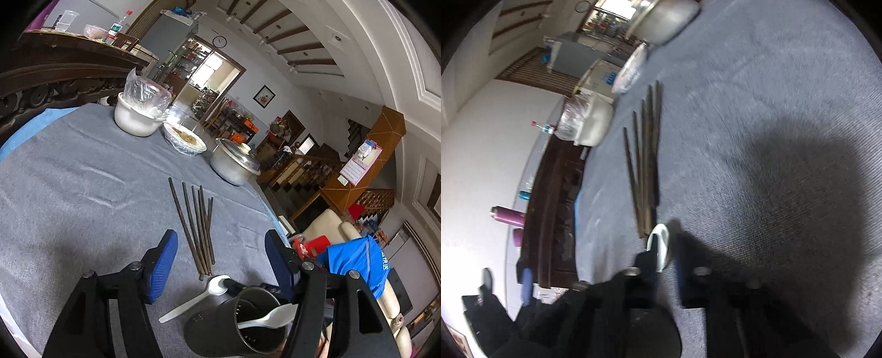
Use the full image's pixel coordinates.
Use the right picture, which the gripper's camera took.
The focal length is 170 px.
### From the camera, how far is the spot at (540,146), in inches? Return JSON.
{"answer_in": 57.3}

### Which is nearer in depth, the chopsticks at (645,165) or the spot at (796,125)? Return JSON.
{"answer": "spot at (796,125)"}

### Quick sanity check: the spot at (571,151) more than 10 inches out from the camera? Return JSON.
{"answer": true}

### please estimate depth for the spot at (676,309)
[inches] Return JSON.
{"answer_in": 4.5}

### which is nearer, the spot at (676,68) or the spot at (590,178)
Return JSON.
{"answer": "spot at (676,68)"}

